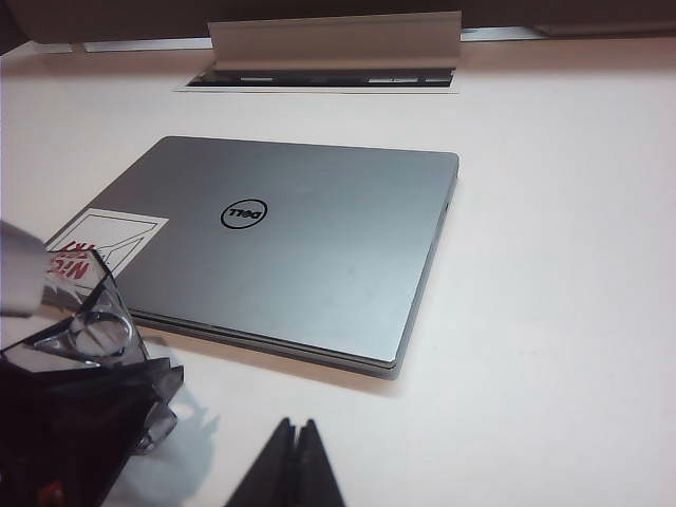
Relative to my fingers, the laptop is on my left.
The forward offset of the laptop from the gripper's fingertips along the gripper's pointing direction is 0.249 m.
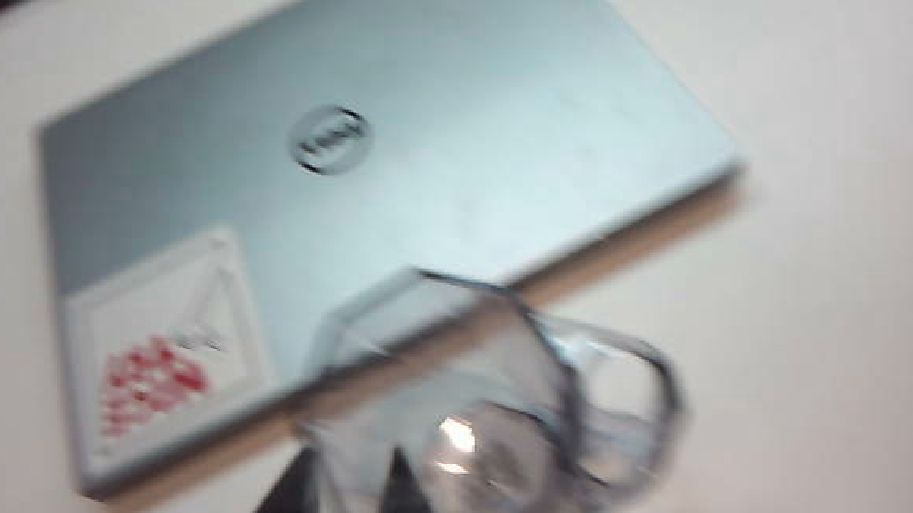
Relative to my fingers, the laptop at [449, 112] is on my right.
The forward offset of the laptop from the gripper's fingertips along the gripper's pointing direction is 0.268 m.
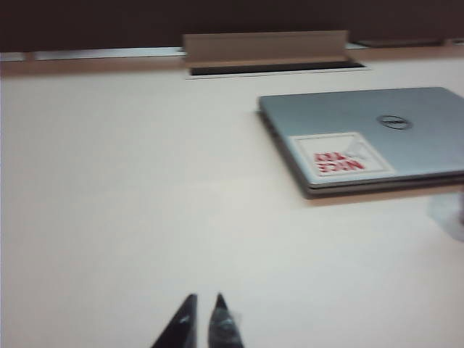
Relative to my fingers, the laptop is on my right.
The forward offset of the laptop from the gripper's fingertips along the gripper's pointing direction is 0.305 m.
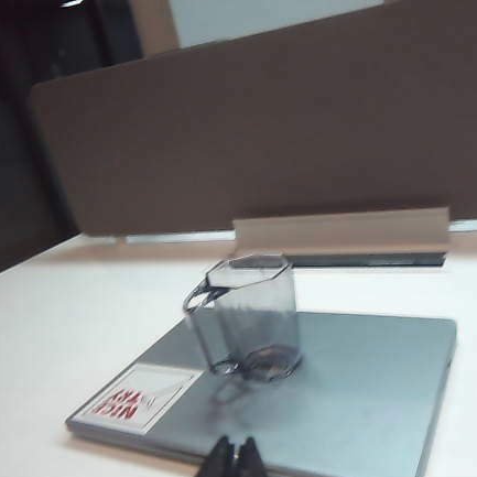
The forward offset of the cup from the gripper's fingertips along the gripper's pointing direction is 0.286 m.
